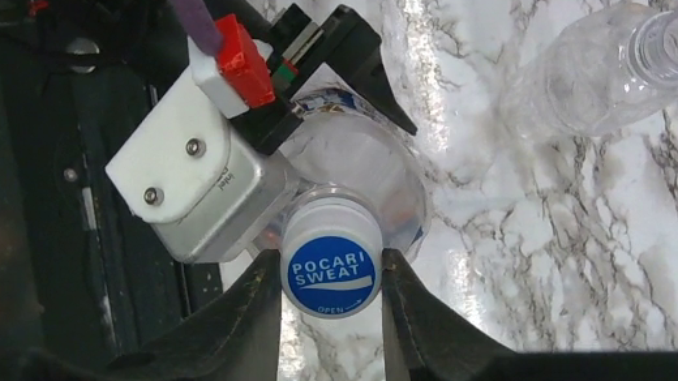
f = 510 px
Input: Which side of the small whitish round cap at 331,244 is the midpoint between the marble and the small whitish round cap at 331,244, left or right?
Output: right
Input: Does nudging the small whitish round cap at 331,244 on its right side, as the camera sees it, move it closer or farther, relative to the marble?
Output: farther
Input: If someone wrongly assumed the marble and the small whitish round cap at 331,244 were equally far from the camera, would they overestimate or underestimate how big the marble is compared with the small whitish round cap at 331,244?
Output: underestimate
